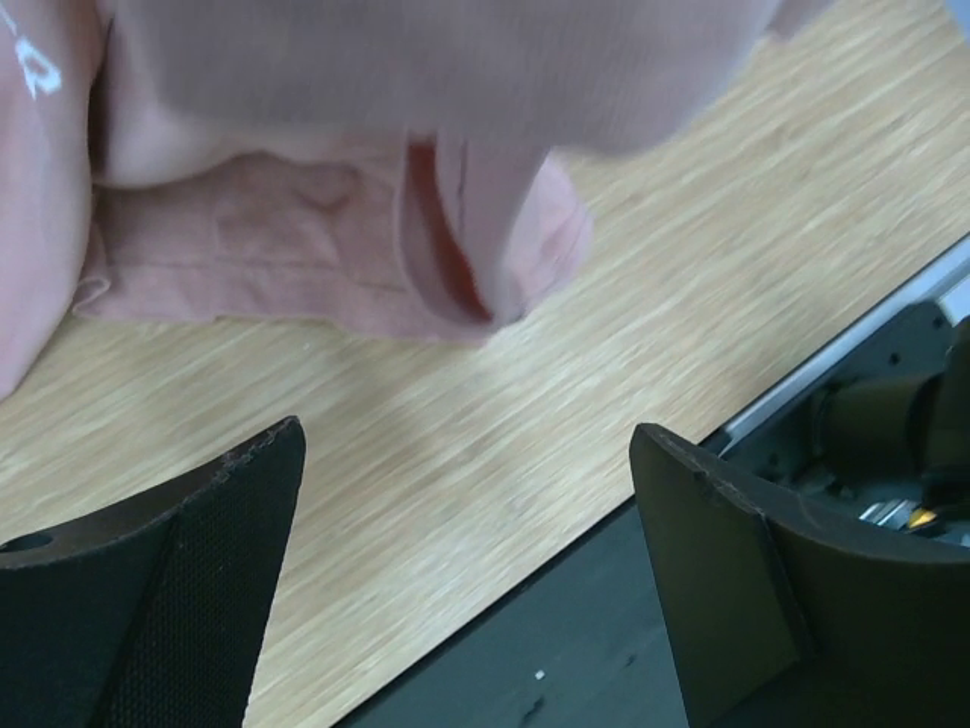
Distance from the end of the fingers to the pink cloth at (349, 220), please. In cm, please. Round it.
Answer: 17 cm
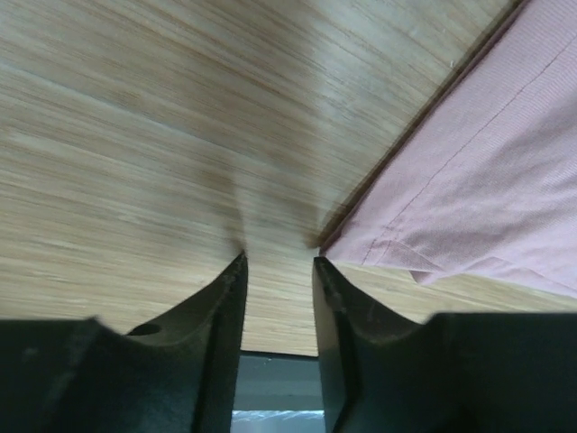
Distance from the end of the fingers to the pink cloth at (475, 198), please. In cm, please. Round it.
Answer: 8 cm
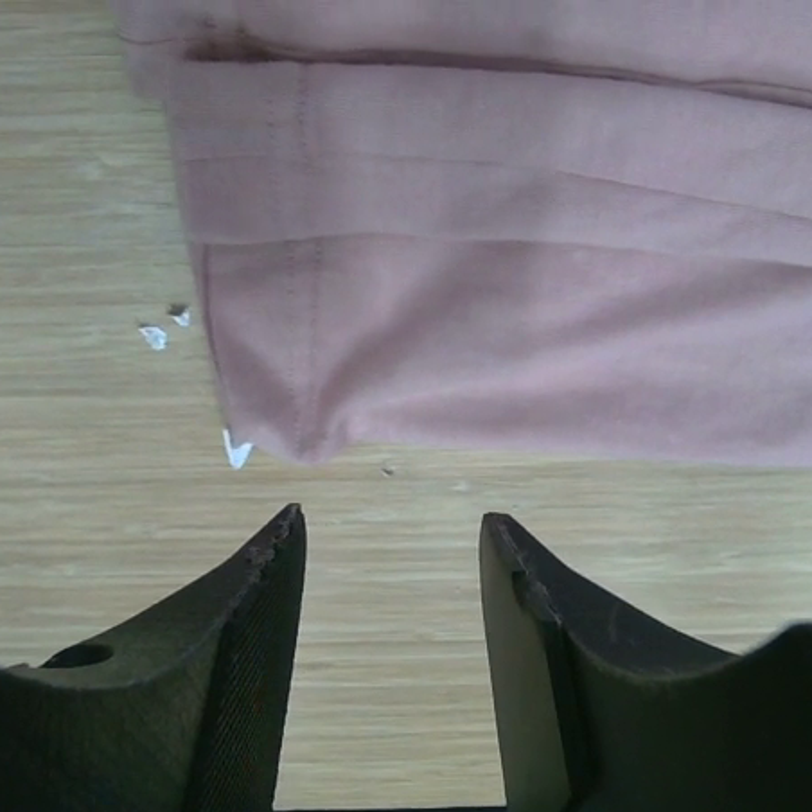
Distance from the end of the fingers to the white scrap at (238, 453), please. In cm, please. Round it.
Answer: 9 cm
